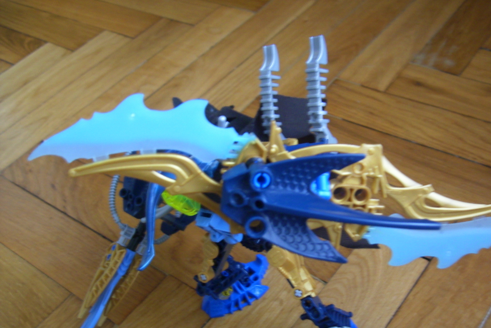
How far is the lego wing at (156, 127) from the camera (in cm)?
17.4
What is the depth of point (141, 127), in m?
0.17
